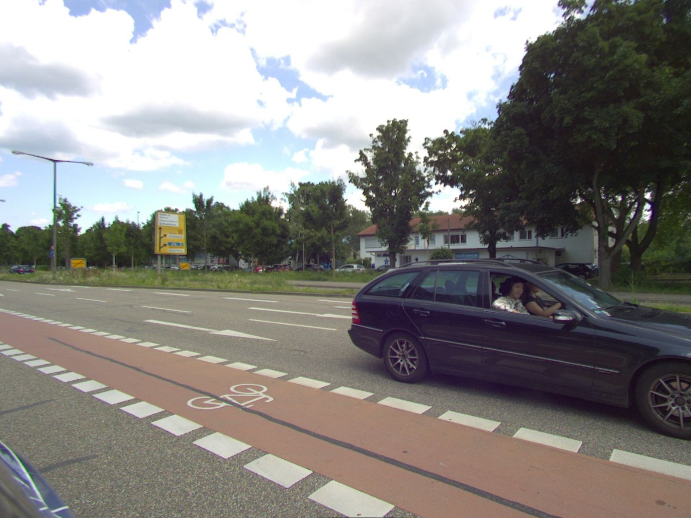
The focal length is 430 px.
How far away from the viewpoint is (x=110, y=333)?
31.1 feet

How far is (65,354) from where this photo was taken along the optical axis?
24.1 ft

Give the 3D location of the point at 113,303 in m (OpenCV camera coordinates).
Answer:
(-8.87, 1.65, 17.02)

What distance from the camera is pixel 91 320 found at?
39.2 feet

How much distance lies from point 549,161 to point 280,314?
14.6 m

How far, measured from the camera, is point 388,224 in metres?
40.9

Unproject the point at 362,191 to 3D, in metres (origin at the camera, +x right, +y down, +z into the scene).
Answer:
(1.66, -6.24, 40.73)

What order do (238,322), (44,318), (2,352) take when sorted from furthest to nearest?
1. (44,318)
2. (238,322)
3. (2,352)

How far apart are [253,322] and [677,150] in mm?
19281

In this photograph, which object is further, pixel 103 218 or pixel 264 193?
pixel 103 218

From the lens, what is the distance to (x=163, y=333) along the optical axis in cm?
928

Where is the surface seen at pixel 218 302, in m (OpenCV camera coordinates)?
(-4.78, 1.59, 16.53)

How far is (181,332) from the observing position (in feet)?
30.5

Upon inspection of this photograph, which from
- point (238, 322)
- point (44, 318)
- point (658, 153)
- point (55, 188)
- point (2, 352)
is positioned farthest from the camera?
point (55, 188)

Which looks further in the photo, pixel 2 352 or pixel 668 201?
pixel 668 201

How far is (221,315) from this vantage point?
12306 mm

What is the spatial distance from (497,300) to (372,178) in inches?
1405

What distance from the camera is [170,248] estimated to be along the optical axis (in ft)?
148

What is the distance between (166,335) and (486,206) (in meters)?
25.3

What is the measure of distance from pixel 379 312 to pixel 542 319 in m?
2.00

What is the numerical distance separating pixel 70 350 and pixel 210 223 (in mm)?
43339

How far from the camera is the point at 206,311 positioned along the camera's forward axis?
523 inches

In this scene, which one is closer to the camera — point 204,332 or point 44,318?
point 204,332
